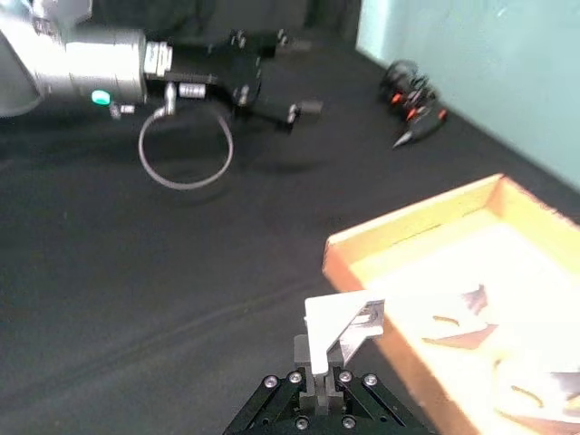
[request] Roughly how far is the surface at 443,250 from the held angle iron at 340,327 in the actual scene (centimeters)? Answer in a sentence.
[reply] The distance of the surface at 443,250 from the held angle iron at 340,327 is about 21.6 cm.
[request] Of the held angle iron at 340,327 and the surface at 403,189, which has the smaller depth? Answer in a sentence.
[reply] Looking at the held angle iron at 340,327 and the surface at 403,189, the camera sits closer to the held angle iron at 340,327.
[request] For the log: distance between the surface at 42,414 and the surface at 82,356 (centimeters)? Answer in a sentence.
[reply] Measured in 3D, the distance from the surface at 42,414 to the surface at 82,356 is 3.7 cm.
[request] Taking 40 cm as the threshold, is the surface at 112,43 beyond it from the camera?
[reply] no
